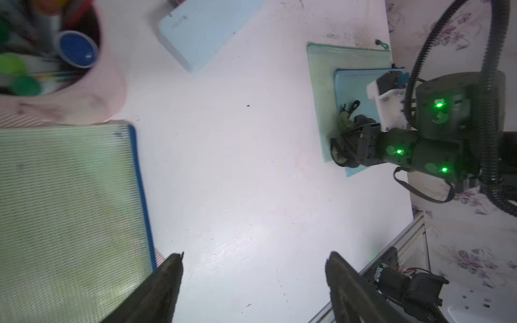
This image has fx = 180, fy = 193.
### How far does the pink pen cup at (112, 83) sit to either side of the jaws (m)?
0.133 to the left

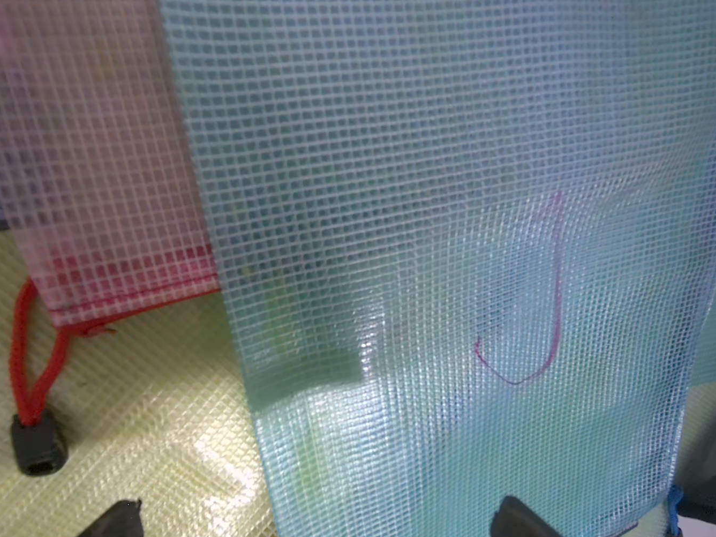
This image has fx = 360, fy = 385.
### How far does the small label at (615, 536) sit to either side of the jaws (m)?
0.180 to the right

